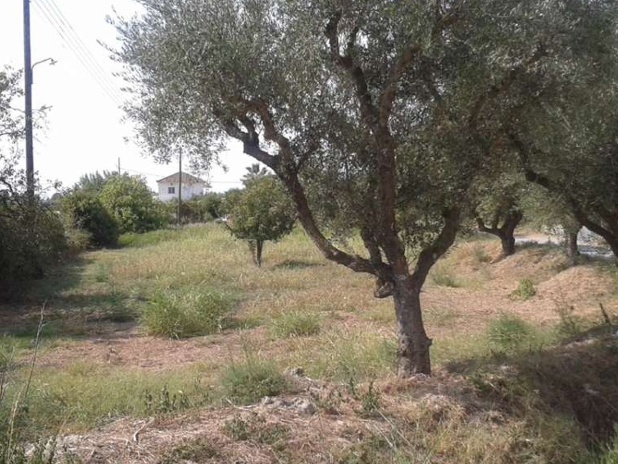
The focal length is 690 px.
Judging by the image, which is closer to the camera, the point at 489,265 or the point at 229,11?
the point at 229,11

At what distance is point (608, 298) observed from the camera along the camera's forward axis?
16.0 m

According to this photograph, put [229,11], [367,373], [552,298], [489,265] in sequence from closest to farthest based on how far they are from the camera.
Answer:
1. [229,11]
2. [367,373]
3. [552,298]
4. [489,265]

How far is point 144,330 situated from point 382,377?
6.97m

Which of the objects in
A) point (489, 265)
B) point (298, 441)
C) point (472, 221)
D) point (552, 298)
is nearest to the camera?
point (298, 441)

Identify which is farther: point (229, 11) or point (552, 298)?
point (552, 298)

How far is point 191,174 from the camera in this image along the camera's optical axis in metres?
8.46

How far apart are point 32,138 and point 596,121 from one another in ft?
48.9

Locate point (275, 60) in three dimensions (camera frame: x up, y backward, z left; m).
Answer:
(1.63, -6.59, 0.32)

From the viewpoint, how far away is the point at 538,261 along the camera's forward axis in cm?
2190

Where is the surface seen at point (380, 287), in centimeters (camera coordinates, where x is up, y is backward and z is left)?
(-65, -808, -83)

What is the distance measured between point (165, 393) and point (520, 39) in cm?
474

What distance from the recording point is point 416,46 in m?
6.41

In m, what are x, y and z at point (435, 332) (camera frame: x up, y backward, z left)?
(-1.77, -12.18, -2.22)

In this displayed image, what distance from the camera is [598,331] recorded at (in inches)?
413

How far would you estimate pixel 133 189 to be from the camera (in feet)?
148

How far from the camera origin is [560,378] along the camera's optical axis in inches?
302

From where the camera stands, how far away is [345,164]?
7.47 meters

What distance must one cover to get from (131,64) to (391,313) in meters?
8.23

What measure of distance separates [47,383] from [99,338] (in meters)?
4.83

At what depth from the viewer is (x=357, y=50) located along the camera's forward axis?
6794 millimetres

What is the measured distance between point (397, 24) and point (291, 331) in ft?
21.8

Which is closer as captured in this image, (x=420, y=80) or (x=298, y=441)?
(x=298, y=441)
